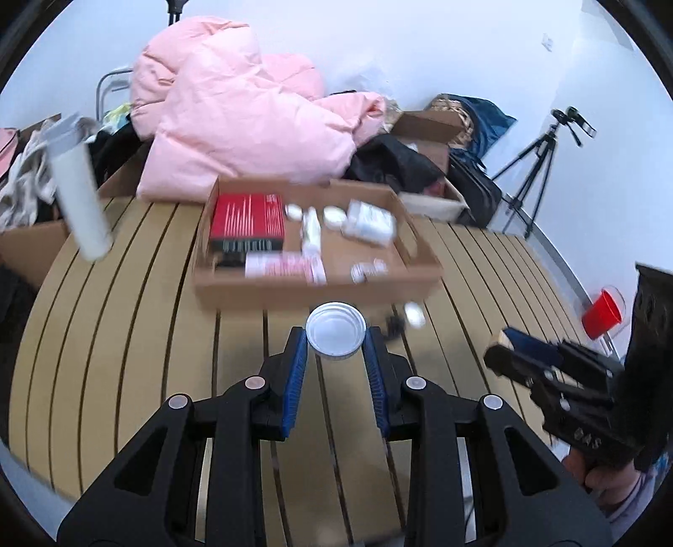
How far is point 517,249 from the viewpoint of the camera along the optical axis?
58.3cm

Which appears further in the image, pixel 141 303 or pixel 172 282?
pixel 172 282

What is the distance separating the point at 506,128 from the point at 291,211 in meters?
0.939

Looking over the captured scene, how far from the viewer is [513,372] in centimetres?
12.5

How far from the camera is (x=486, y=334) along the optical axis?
1.171ft

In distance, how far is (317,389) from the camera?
0.828 ft

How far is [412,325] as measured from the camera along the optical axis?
33.3cm

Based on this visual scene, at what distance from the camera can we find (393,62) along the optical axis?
26.40 inches

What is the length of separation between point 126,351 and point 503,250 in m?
0.766

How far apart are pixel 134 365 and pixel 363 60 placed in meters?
0.972

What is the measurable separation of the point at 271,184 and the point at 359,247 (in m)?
0.175

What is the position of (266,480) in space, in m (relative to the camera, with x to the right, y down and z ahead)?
(-0.062, 0.197, 0.175)

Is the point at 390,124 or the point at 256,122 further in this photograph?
the point at 390,124

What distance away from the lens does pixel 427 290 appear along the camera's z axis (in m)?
0.337

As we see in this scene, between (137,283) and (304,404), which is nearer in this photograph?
(304,404)

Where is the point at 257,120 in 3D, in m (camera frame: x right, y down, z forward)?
(-0.117, -0.227, 0.340)

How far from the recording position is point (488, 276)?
462 millimetres
